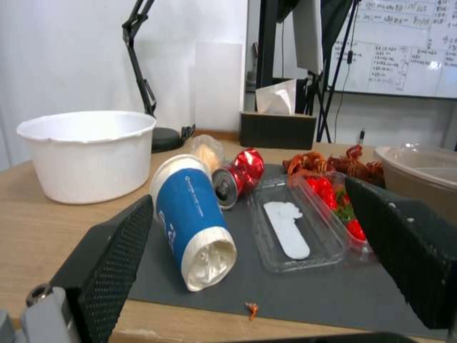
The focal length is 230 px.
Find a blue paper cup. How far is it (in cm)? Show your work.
Position in the image: (193, 219)
Edges: (164, 231), (221, 211)
Size in pixels = √((221 − 164)² + (231 − 211)²) = 60 px
Actual size ≈ 6.7 cm
Distance = focal length × actual size / size in pixels = 230 × 6.7 / 60 = 25.7 cm
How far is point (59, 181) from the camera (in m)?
0.372
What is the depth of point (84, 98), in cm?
85.0
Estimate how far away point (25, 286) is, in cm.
25.1
